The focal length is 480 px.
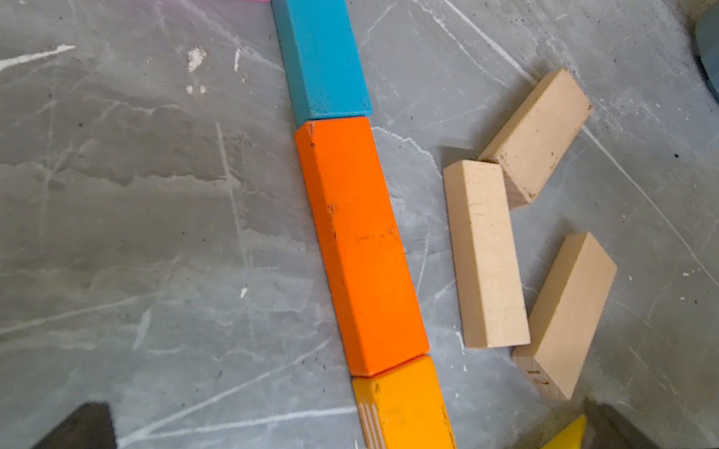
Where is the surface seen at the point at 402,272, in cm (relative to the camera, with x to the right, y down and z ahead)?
(1.6, 1.6, 18.9)

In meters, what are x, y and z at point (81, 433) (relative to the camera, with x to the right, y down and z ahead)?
(-0.050, 0.035, 0.090)

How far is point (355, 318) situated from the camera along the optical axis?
0.573 ft

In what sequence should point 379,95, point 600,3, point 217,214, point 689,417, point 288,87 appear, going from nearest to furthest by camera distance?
1. point 217,214
2. point 288,87
3. point 379,95
4. point 689,417
5. point 600,3

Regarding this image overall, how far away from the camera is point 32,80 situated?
0.146 m

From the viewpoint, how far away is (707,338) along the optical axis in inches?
12.10

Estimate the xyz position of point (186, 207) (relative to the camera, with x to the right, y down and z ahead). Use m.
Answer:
(-0.060, -0.006, 0.165)

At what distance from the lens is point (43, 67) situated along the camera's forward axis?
0.149m

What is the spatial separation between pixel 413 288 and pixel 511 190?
0.081 metres

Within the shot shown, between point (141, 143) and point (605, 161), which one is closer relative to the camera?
point (141, 143)

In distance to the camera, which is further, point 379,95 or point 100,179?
point 379,95

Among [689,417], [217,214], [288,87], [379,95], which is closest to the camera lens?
[217,214]

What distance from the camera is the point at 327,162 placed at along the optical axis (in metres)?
0.181

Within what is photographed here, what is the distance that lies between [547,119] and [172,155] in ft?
0.623

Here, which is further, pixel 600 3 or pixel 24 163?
pixel 600 3

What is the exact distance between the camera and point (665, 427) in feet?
0.887

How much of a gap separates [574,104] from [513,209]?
73 millimetres

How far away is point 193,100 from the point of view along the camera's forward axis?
0.173 meters

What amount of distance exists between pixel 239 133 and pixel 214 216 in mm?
32

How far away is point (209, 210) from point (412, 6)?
0.493ft

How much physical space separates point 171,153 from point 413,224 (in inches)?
4.14

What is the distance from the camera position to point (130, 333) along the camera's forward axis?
0.491ft

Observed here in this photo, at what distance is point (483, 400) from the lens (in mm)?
214
